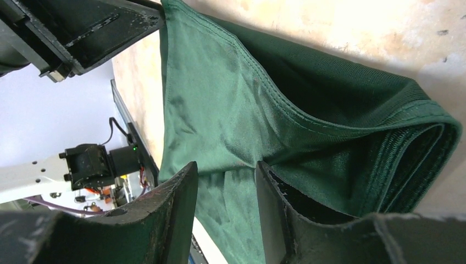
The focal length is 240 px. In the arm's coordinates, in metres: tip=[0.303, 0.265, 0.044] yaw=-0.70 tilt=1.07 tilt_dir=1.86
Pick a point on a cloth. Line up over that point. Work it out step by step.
Cloth: pixel (269, 101)
Spot straight below the gripper: (252, 158)
Error right in the picture ≈ 0.015 m
Error up in the picture ≈ 0.043 m
Picture right, in the arm's axes = (cos(yaw), sin(yaw)) = (cos(-0.70), sin(-0.70)) = (0.765, -0.644)
Picture up, in the arm's axes = (-sin(yaw), cos(yaw)) = (0.644, 0.765)
Move = error right · picture right + error up · picture up = 0.015 · (0.765, -0.644) + 0.043 · (0.644, 0.765) = (0.039, 0.023) m
New position = tip + move = (0.303, 0.265) + (0.039, 0.023) = (0.342, 0.288) m
Length of the move = √(0.039² + 0.023²) = 0.045 m
Lined up before moving (within 0.02 m)? 0.045 ≥ 0.02, so no
